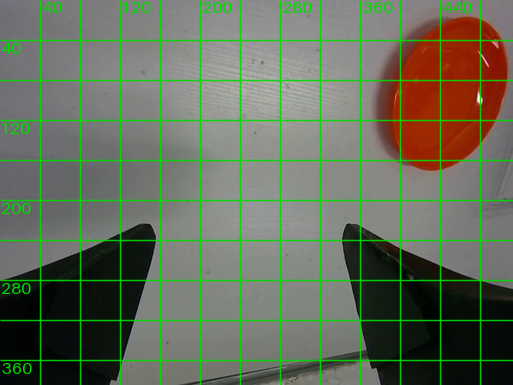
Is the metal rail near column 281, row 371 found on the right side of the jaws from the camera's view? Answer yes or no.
Yes.
